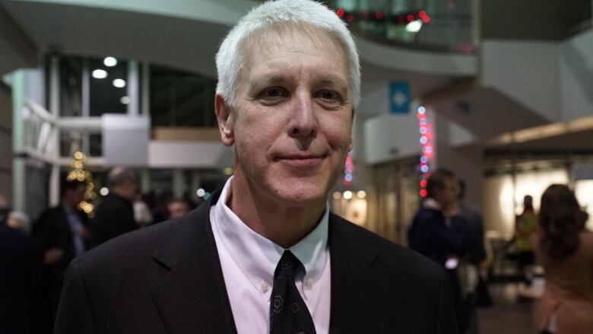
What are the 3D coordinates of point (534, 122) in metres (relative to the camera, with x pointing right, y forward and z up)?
(4.03, 11.39, 0.75)

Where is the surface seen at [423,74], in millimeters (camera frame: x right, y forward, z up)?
(1984, 10539, 1454)

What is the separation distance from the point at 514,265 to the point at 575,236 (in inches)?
427

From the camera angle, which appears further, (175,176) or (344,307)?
(175,176)

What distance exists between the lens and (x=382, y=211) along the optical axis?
714 inches

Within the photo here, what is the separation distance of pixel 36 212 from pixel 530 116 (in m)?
8.34

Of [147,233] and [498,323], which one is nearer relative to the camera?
[147,233]

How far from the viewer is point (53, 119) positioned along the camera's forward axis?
47.1 ft

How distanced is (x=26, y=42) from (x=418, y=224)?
16.1ft

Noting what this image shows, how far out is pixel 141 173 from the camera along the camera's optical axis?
58.2 feet

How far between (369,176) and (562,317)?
49.5 ft

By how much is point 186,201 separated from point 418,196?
26.0ft

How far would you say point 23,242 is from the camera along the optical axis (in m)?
4.29

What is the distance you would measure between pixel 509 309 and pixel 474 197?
4525mm

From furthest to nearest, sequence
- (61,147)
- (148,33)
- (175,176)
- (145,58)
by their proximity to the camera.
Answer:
(175,176) → (61,147) → (145,58) → (148,33)

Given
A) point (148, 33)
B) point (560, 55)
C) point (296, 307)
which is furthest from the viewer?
point (560, 55)

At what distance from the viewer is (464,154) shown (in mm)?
13914

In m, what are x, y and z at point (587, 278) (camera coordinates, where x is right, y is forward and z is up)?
(1.56, 3.60, -0.60)

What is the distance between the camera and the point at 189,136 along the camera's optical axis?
18.5 m

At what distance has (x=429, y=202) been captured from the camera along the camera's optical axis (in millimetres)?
4883

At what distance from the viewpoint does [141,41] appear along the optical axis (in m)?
7.69

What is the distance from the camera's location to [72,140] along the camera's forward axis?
16219 mm

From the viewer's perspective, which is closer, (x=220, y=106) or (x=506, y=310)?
(x=220, y=106)
